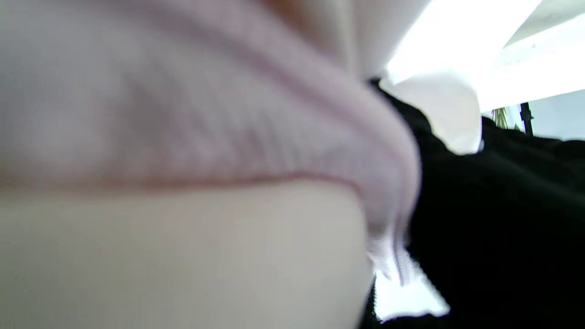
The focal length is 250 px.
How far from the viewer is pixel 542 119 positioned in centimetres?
85.6
